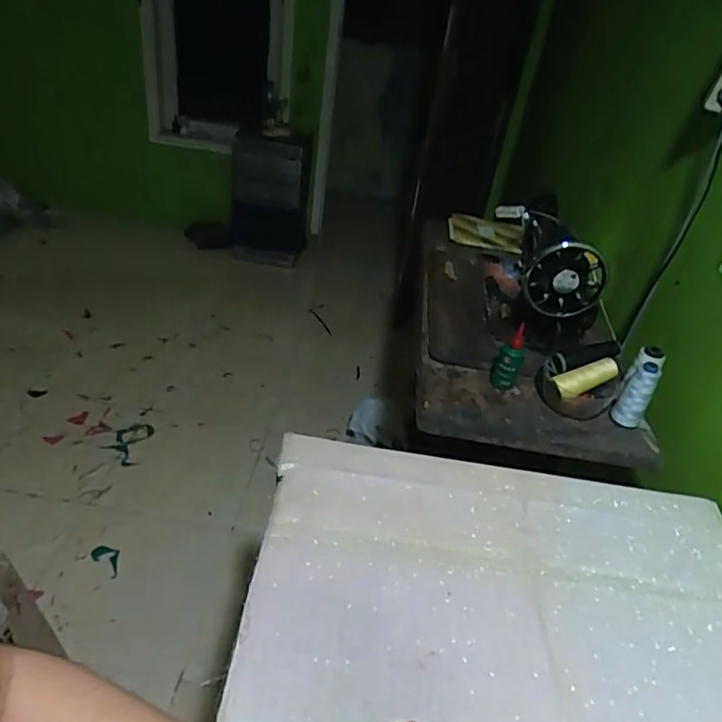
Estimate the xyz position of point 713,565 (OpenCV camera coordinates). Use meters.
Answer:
(0.436, 0.252, 0.699)

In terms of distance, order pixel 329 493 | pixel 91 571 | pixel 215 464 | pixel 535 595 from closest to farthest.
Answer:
pixel 535 595
pixel 329 493
pixel 91 571
pixel 215 464

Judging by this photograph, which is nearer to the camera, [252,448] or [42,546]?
[42,546]

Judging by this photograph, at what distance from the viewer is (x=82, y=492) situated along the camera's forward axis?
1.542 metres

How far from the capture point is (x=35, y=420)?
1.706 meters

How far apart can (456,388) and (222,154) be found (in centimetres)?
183.4

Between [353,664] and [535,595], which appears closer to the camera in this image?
[353,664]

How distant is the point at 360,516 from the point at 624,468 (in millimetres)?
443

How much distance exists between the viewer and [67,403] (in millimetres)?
1782

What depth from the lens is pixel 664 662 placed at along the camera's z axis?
596 millimetres

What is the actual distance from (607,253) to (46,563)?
4.849ft

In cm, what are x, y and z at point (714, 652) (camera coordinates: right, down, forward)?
(37.8, 31.2, 60.5)

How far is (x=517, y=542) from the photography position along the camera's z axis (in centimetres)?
70.1

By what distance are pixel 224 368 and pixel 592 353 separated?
1442 millimetres

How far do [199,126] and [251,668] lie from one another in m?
2.227

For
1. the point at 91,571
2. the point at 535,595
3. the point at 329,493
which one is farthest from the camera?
the point at 91,571

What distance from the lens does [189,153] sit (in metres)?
2.386

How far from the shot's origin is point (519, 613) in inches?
24.62

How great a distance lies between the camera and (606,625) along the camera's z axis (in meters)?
0.622

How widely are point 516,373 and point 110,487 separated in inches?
46.51

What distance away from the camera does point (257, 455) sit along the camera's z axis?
1761 millimetres

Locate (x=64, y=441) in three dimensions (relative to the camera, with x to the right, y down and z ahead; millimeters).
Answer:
(-854, 231, 1627)

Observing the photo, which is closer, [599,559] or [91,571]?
[599,559]
